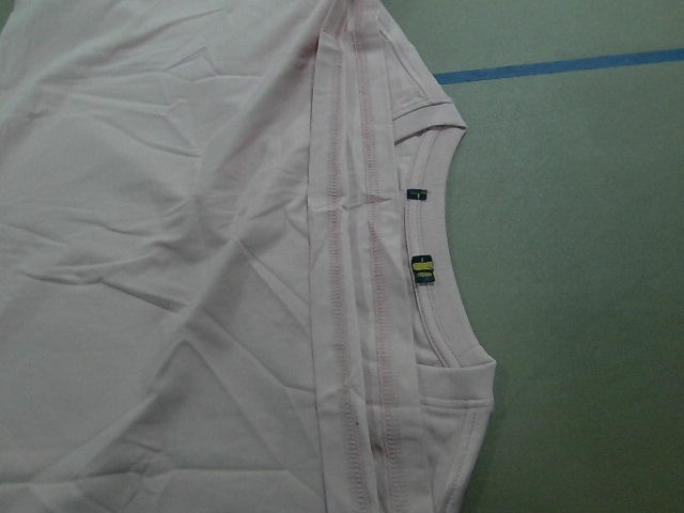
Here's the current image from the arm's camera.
[request] does pixel x=507, y=175 sit closer to the lens than pixel x=290, y=25 does
(Y/N)
[reply] Y
[request] How far does the camera sit from pixel x=445, y=355 in mm? Digits only.
[reply] 267
[request] Find which of pixel x=457, y=227 and pixel x=70, y=107 lies farther from the camera.
[reply] pixel x=70, y=107
